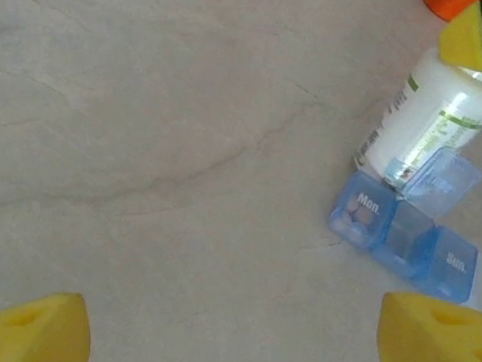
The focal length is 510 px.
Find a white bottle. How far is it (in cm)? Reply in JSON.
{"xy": [445, 104], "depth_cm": 26.6}
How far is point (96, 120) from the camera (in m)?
0.284
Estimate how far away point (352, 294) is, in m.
0.276
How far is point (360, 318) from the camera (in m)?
0.269
